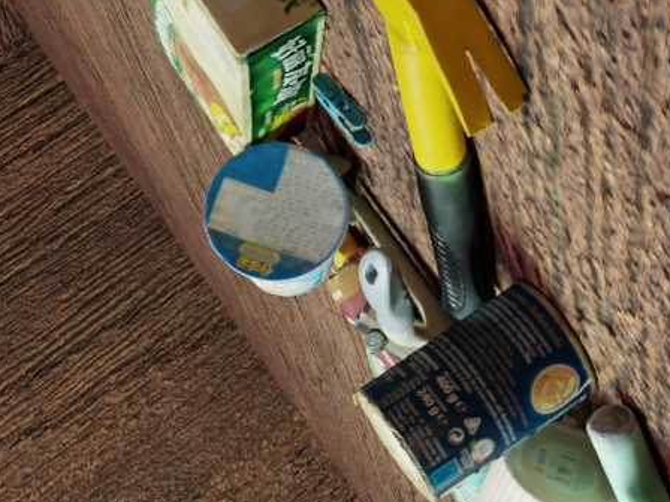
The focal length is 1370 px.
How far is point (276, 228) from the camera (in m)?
0.921
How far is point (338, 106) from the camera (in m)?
0.845
